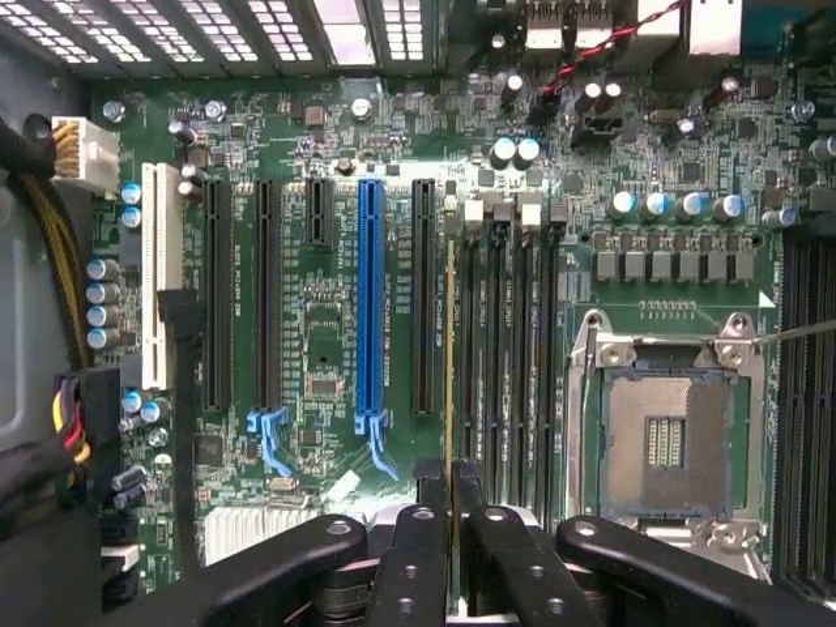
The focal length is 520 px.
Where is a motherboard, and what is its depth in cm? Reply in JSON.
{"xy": [431, 273], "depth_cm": 19.9}
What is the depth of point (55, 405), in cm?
17.9
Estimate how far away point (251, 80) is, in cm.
20.3
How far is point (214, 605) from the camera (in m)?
0.07
